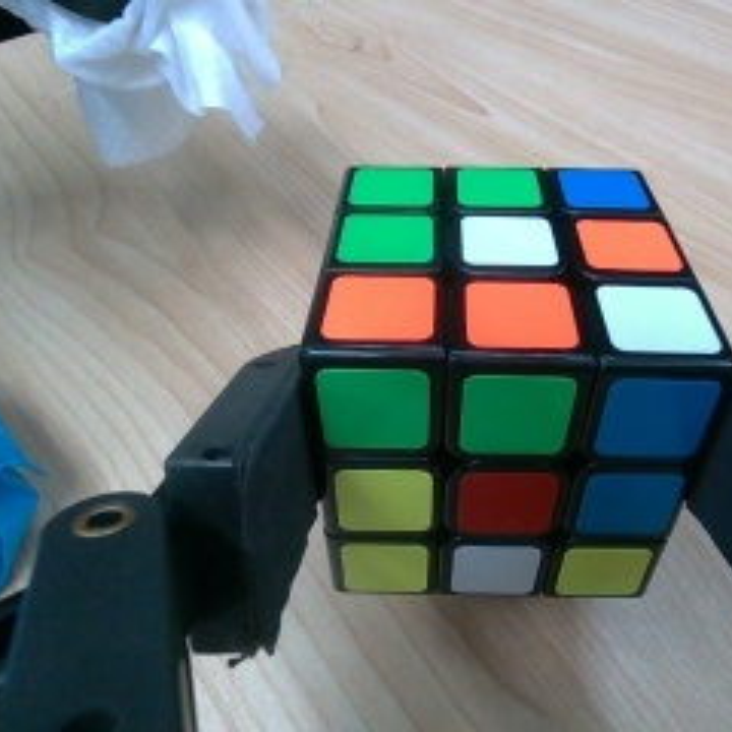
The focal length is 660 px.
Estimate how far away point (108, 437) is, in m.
0.18
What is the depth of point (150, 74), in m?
0.17
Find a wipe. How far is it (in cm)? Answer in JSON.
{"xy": [160, 59], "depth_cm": 15.9}
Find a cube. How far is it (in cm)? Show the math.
Pixel: (510, 379)
Edge pixels: (305, 376), (729, 385)
Span in the image = √((729 − 305)² + (385 − 376)²) = 424 px
Real span ≈ 5.0 cm
Depth = focal length × real span ÷ span in the image = 660 × 5.0 ÷ 424 = 7.8 cm
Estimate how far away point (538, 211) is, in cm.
10.2
